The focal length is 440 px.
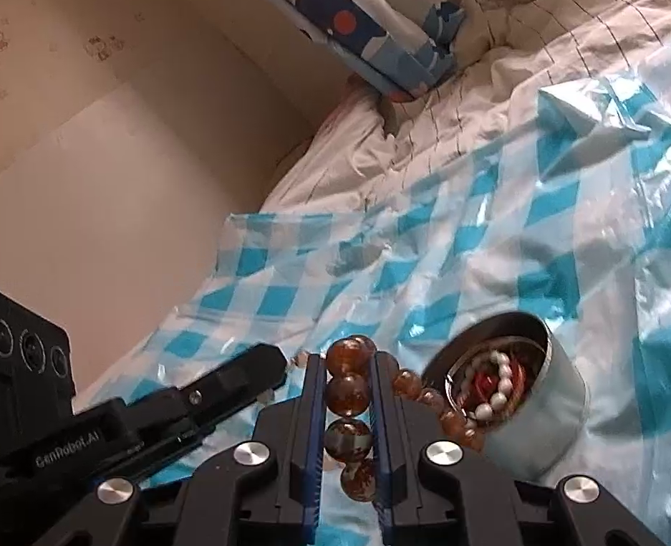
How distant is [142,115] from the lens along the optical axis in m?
1.070

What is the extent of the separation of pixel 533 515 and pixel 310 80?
4.491 ft

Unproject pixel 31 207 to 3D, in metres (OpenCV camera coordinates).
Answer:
(-0.710, -0.147, 0.844)

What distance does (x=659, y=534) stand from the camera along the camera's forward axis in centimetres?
11.8

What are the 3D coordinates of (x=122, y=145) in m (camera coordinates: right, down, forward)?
(-0.555, -0.327, 1.014)

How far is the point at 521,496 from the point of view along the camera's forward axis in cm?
7.0

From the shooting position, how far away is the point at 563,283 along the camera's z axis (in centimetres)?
28.9

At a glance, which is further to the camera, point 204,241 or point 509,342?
point 204,241

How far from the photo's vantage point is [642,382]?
167 millimetres

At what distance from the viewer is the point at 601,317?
0.768 feet

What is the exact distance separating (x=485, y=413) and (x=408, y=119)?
78.9cm

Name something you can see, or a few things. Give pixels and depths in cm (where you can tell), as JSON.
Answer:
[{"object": "tin", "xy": [546, 413], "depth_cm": 19.1}, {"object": "amber bead bracelet", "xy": [347, 395]}]

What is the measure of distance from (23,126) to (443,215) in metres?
1.027

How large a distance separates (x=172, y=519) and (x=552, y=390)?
18.7cm

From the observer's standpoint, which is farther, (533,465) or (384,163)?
(384,163)

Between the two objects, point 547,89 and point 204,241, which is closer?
point 547,89

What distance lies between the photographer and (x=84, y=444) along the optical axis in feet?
0.380

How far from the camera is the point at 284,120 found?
133.1 centimetres
